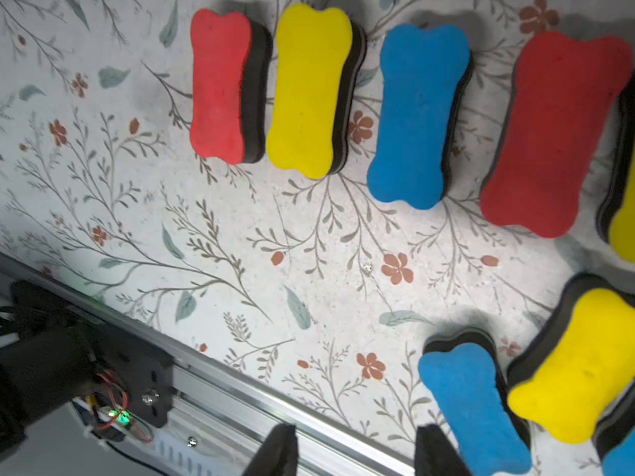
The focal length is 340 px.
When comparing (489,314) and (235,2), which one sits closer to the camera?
(489,314)

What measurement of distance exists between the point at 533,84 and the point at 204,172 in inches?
7.60

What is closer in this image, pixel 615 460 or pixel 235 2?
pixel 615 460

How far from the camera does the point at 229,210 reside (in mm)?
233

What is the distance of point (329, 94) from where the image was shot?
163 mm

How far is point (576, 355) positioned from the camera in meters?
0.13

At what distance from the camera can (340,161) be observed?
6.94 inches

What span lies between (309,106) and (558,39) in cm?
10.6

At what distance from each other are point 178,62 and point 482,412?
0.26 m

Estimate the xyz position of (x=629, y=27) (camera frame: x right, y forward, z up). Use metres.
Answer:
(0.121, 0.120, 0.076)

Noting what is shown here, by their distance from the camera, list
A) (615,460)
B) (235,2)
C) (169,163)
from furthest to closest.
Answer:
(169,163) > (235,2) > (615,460)

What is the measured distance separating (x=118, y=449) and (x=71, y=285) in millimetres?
160

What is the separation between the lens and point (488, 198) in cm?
13.8

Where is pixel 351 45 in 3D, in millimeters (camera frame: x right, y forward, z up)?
(16, 155, 81)

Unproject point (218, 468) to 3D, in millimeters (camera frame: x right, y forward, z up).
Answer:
(-84, 305, -187)

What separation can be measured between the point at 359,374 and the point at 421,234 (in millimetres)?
97

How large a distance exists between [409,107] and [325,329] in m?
0.14

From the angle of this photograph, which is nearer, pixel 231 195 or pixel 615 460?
pixel 615 460

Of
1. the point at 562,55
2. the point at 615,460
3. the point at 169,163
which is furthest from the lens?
the point at 169,163

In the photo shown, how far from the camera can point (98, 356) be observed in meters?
0.33

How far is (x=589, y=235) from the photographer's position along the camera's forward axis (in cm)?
13.9

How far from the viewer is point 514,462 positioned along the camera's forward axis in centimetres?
16.1

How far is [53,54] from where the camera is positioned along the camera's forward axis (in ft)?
0.91
